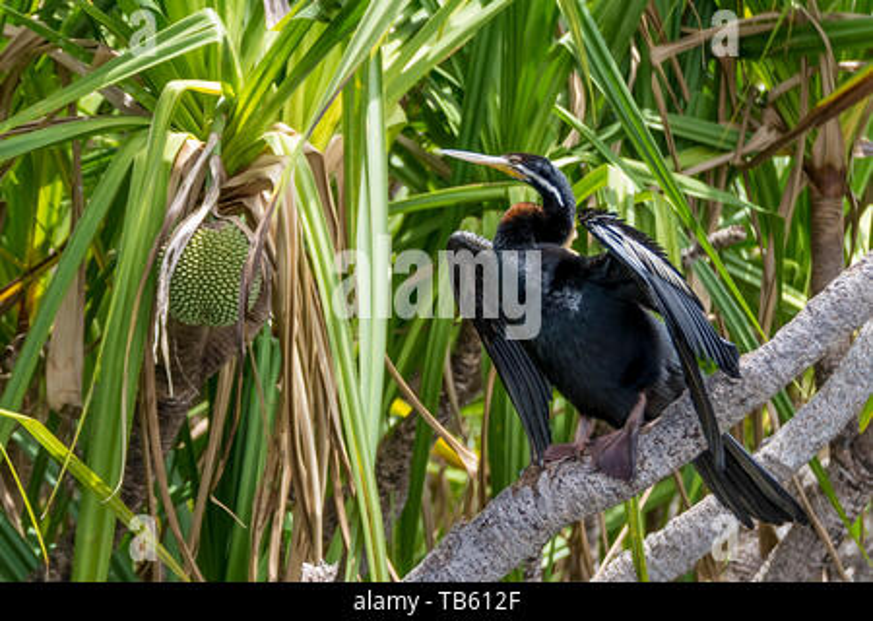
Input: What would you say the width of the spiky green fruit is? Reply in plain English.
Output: 0.16 meters or so.
